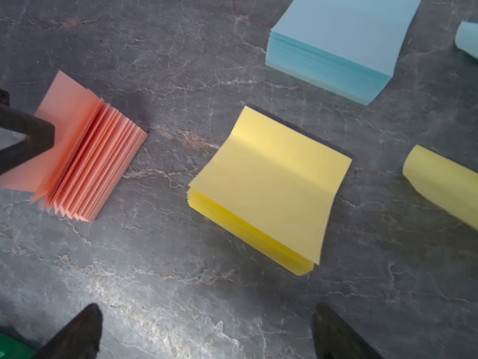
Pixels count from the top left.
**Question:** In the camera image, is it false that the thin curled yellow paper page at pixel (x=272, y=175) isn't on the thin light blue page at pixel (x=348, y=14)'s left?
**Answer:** Yes.

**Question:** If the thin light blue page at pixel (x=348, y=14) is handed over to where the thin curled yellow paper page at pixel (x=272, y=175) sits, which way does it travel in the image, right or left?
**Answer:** Left.

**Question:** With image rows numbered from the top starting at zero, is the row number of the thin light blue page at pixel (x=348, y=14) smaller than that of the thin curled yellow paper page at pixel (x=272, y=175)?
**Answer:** Yes.

